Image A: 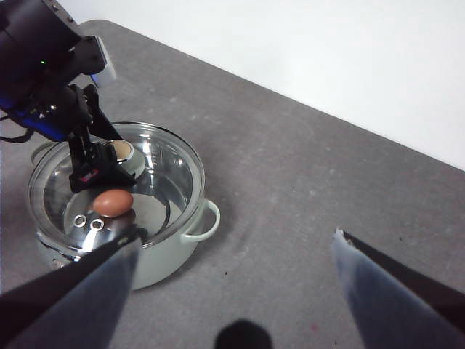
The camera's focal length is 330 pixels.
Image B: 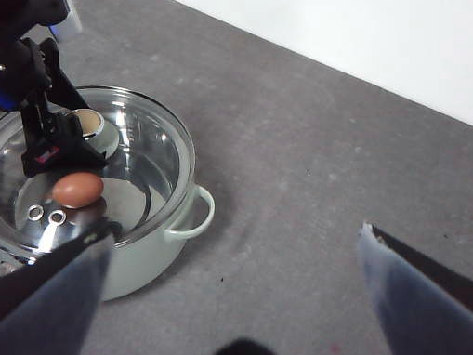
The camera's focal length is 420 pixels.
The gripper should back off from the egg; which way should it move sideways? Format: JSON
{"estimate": "right"}
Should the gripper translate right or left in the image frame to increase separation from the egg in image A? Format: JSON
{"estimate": "right"}
